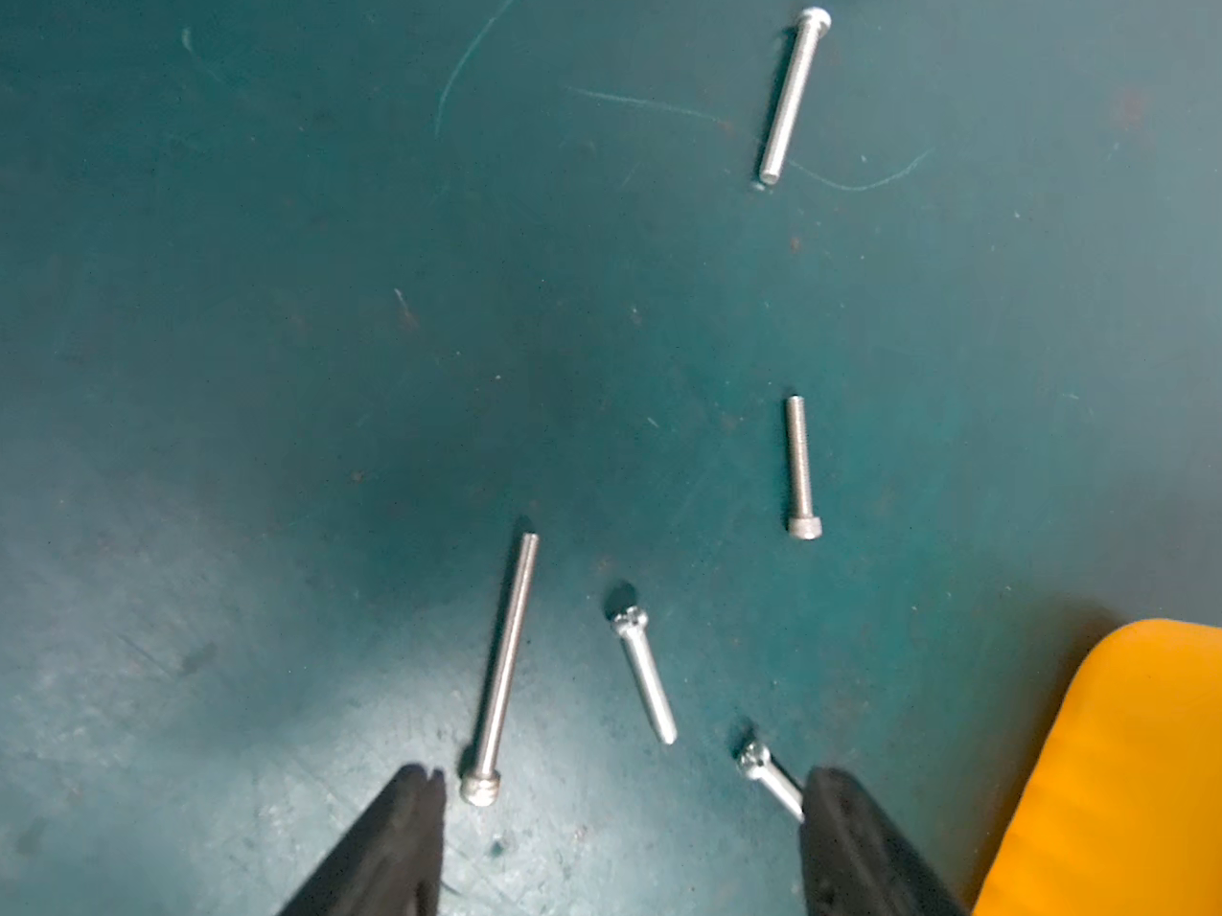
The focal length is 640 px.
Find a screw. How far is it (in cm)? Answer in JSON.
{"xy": [810, 27], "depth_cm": 16.6}
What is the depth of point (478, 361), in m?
0.140
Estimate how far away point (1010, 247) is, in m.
0.198
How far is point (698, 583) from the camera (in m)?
0.160
